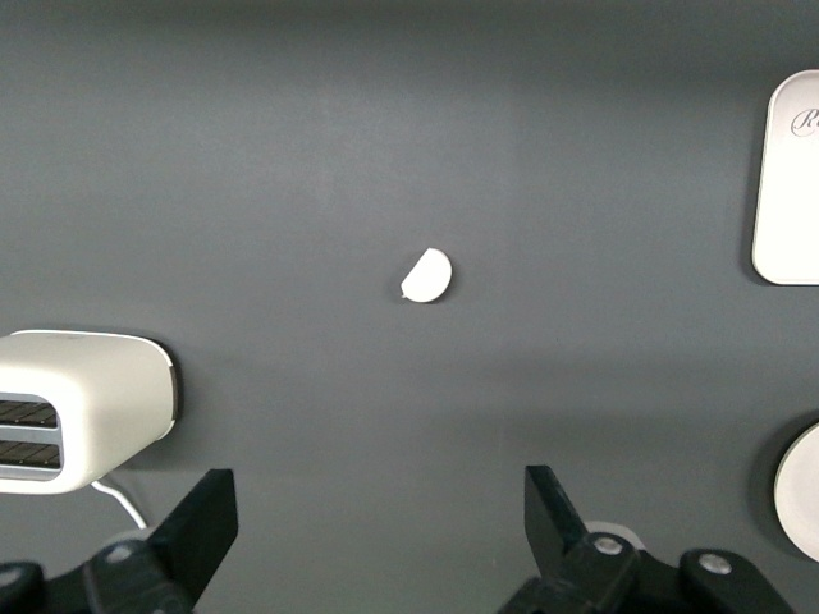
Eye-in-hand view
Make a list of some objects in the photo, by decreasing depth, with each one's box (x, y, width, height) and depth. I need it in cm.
small white object: [91, 481, 56, 49], 64.3 cm
small white object: [401, 248, 51, 55], 55.6 cm
small white object: [752, 70, 67, 215], 53.7 cm
small white object: [0, 330, 177, 164], 45.7 cm

